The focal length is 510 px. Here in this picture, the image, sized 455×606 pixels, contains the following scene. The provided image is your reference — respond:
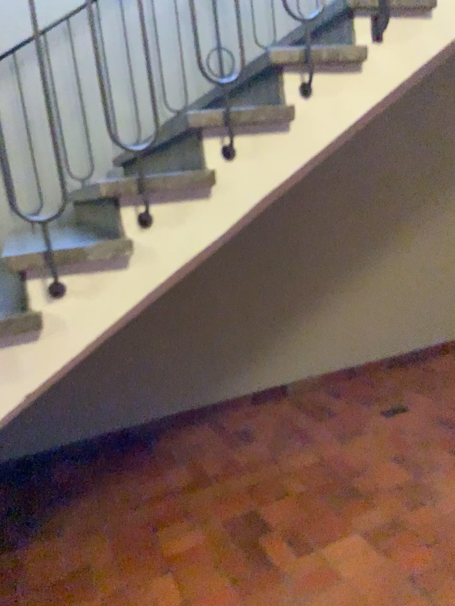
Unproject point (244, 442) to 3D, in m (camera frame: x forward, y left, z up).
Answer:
(3.23, -0.11, -0.93)

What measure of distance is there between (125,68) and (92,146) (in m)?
0.51

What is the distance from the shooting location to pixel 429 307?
425 cm

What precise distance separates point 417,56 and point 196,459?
2394 mm

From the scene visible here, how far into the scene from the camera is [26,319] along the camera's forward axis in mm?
1466

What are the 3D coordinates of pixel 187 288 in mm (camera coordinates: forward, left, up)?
(3457, 266, 51)

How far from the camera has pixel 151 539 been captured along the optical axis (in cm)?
241

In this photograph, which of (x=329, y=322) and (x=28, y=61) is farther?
(x=329, y=322)

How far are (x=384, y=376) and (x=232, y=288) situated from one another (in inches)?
55.6

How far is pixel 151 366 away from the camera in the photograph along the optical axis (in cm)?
344

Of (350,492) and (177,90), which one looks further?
(177,90)

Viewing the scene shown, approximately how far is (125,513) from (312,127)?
208cm

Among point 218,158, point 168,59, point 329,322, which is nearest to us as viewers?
point 218,158

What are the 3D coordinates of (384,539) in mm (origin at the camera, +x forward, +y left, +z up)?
(2246, -693, -1073)

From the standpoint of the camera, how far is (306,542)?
2.28 meters

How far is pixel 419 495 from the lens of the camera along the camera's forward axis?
252 centimetres

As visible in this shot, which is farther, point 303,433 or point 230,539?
point 303,433

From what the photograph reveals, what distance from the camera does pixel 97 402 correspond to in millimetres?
3352

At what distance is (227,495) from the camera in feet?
8.83

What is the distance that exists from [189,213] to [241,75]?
54cm

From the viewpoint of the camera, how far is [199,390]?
3613 millimetres

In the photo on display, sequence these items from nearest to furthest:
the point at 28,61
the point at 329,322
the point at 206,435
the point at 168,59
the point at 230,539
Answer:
the point at 230,539, the point at 28,61, the point at 168,59, the point at 206,435, the point at 329,322

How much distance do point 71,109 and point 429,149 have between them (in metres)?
2.69
